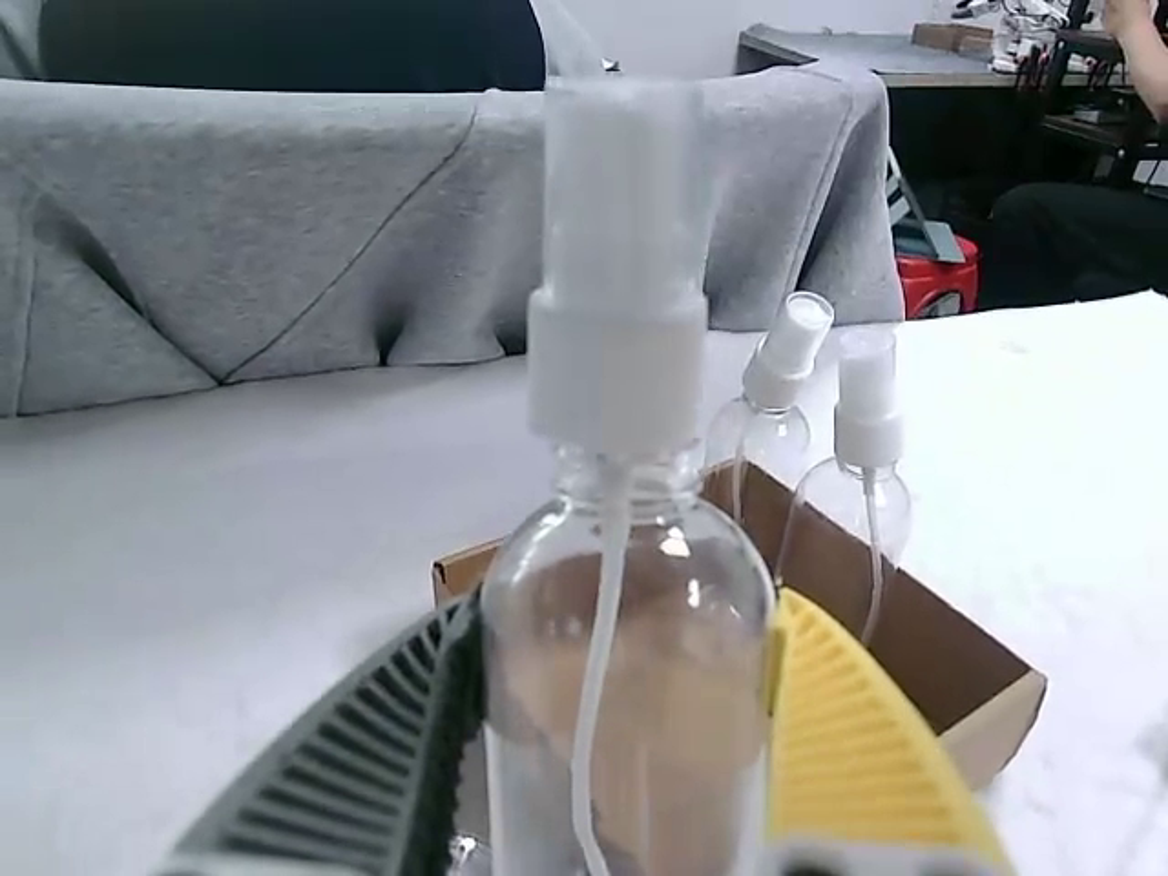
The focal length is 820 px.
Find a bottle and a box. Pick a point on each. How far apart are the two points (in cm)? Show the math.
Bottle: pixel (858, 491), depth ≈ 27.8 cm
Box: pixel (926, 637), depth ≈ 30.4 cm
Offset across the image ≈ 6.5 cm
Depth offset = 30.4 - 27.8 = 2.6 cm
Straight-line distance = sqrt(offset across the image^2 + depth offset^2) = sqrt(6.5^2 + 2.6^2) = 7.0 cm
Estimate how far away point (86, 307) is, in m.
0.369
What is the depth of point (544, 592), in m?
0.109
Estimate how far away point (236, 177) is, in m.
0.328
